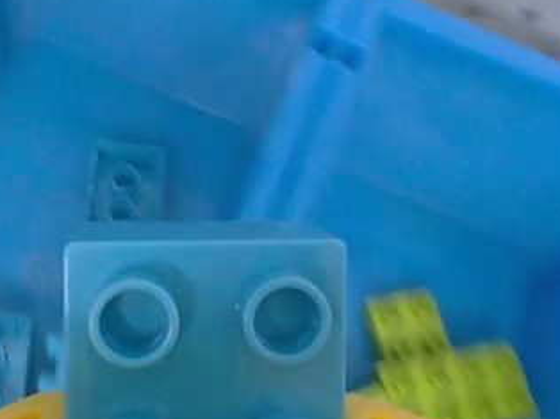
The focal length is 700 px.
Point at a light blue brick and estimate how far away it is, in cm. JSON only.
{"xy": [205, 396], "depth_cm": 7.2}
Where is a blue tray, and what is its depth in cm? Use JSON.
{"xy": [66, 9], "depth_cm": 32.4}
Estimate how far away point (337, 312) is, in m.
0.072
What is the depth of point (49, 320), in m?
0.299
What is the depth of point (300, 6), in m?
0.269
